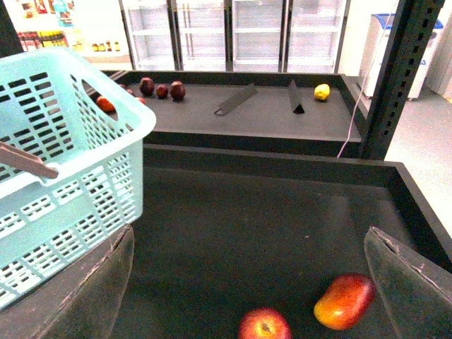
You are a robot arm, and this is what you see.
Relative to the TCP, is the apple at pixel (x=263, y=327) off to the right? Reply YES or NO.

YES

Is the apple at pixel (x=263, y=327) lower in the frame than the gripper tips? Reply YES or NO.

YES.

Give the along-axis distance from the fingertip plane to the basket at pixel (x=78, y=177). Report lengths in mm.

166mm ahead.

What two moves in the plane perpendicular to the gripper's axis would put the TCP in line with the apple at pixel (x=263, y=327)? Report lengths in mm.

Move 44mm to the right and 323mm down.

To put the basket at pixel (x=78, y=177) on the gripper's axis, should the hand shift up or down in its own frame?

You'd move down.

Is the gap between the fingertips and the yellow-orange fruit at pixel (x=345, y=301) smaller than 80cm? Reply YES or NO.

YES

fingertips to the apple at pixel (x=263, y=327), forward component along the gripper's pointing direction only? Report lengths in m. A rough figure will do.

0.16m in the pointing direction.

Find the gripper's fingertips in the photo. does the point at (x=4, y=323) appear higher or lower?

The point at (x=4, y=323) is lower in the photo.

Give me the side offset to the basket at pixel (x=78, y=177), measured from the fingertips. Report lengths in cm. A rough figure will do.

Approximately 16cm to the left.

